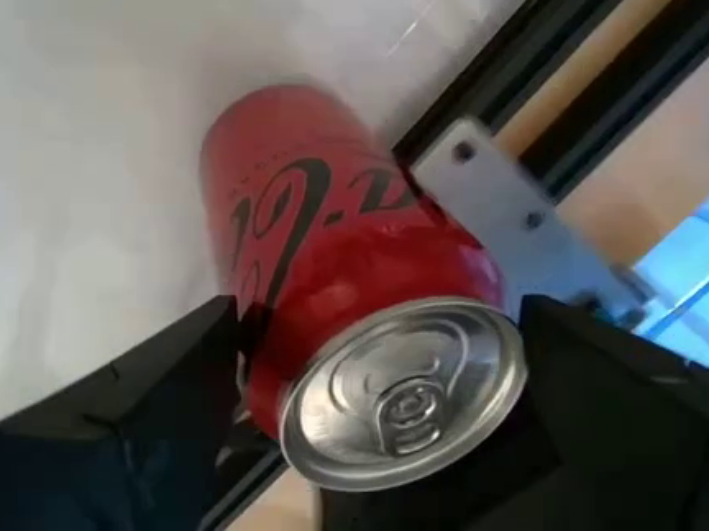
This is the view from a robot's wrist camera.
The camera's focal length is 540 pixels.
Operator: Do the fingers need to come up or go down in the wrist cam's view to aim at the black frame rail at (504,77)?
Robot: Up
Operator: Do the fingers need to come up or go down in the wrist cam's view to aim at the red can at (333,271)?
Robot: Up
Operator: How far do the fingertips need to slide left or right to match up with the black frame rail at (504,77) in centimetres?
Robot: Right 5.5 cm
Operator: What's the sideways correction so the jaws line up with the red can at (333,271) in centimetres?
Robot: Left 1.0 cm
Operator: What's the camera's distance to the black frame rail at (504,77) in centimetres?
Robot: ~20.4 cm
